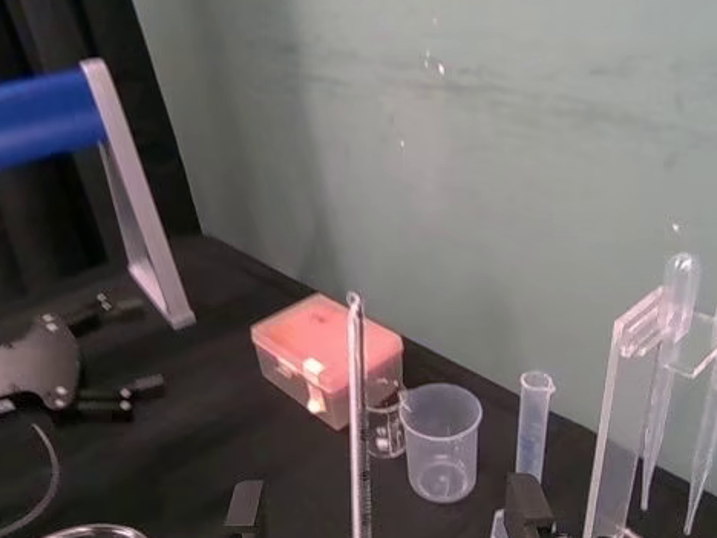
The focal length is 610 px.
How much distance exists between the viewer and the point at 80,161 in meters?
0.955

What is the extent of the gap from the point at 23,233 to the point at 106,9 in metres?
0.426

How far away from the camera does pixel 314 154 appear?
1.084 meters

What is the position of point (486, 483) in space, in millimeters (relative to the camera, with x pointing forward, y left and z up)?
(438, -94, -157)

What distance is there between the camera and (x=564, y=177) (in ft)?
2.324

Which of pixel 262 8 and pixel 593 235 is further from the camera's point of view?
pixel 262 8

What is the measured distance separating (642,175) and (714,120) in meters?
0.089

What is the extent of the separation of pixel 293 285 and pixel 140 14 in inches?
39.02

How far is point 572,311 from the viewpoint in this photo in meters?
0.780

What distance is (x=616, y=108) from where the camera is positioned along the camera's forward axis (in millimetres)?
630

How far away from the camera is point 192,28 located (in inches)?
48.54

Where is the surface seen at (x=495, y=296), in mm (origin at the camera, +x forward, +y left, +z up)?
(877, -198, -40)

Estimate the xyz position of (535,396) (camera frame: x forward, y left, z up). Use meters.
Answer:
(0.332, -0.097, -0.070)

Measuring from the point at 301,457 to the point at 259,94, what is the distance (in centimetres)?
82.6

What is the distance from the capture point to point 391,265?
1.043 meters

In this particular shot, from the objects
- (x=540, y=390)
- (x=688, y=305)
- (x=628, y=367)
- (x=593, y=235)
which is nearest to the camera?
(x=688, y=305)

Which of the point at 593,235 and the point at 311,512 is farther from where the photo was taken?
the point at 593,235

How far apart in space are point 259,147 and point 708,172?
0.843m

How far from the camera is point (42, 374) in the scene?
0.415 metres

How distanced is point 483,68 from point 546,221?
0.202 meters

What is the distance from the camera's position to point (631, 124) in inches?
24.58

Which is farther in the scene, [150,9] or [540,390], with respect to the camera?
[150,9]

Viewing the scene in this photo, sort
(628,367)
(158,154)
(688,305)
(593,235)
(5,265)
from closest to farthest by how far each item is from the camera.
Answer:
(688,305) → (628,367) → (593,235) → (158,154) → (5,265)
